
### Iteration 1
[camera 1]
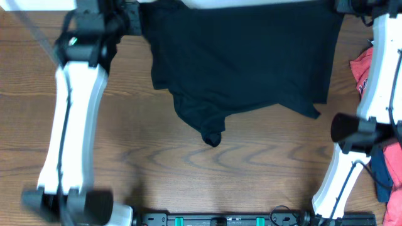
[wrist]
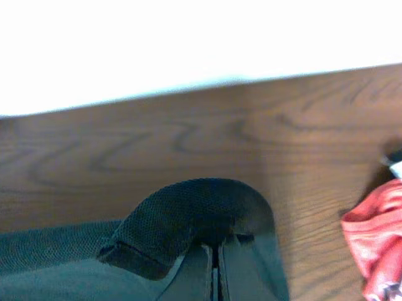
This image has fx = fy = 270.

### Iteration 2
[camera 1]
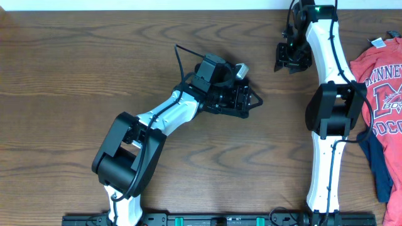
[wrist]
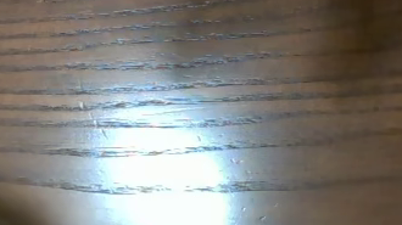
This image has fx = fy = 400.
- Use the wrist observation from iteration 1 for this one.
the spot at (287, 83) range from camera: 435 millimeters

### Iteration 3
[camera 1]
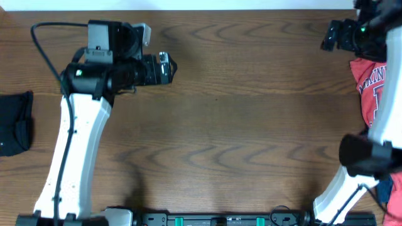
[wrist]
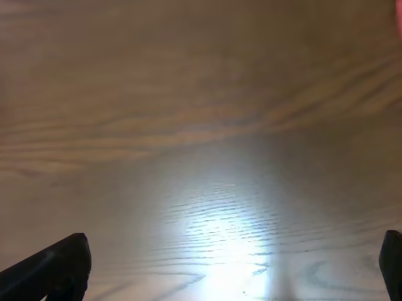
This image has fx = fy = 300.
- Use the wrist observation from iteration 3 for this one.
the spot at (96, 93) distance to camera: 403 millimeters
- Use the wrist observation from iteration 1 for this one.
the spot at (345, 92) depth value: 418 millimeters
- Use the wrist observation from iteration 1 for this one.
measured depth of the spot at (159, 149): 434 millimeters
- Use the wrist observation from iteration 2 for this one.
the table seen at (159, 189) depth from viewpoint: 148 millimeters
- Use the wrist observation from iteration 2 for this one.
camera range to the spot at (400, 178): 136 millimeters
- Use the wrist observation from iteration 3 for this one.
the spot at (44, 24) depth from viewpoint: 403 millimeters
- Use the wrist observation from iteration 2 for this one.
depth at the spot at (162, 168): 144 millimeters
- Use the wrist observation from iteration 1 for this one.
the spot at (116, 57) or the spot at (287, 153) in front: the spot at (116, 57)
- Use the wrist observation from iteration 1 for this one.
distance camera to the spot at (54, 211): 429 millimeters
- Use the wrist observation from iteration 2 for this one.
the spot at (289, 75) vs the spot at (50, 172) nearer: the spot at (289, 75)
